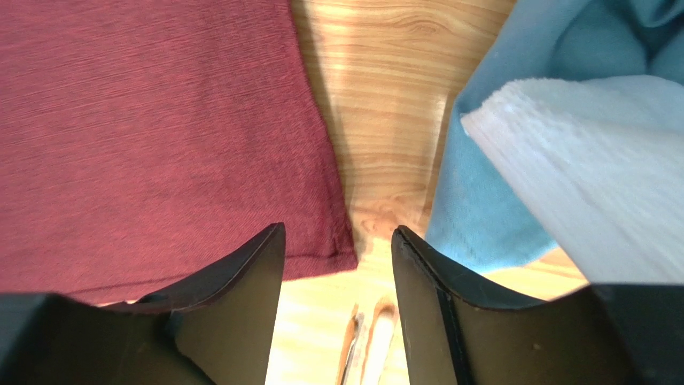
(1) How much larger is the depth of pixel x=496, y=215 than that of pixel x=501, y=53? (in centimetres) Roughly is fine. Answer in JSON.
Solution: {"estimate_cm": 2}
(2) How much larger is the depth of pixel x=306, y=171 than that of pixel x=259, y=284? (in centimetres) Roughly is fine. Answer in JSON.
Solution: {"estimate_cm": 6}
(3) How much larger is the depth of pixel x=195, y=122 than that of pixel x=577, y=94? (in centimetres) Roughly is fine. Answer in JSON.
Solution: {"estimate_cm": 6}
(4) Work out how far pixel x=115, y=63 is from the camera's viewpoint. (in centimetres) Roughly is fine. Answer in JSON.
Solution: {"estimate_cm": 15}
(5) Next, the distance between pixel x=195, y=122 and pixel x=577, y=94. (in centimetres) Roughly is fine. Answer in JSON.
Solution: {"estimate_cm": 15}
